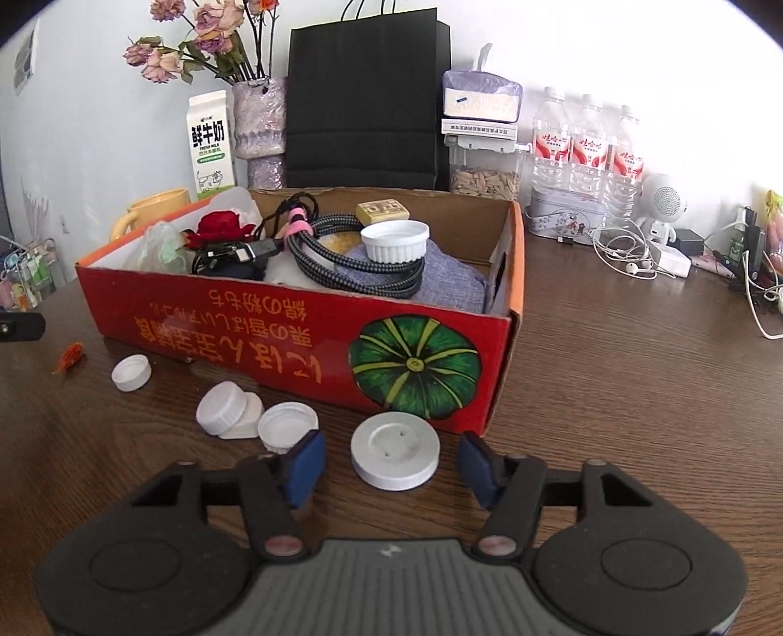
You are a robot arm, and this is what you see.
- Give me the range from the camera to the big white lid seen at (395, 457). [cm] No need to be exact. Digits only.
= 15
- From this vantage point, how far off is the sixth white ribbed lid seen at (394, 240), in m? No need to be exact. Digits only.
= 0.20
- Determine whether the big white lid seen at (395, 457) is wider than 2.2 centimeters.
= Yes
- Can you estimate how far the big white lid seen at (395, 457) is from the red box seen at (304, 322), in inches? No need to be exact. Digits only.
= 3
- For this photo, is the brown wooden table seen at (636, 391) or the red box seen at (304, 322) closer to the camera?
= red box
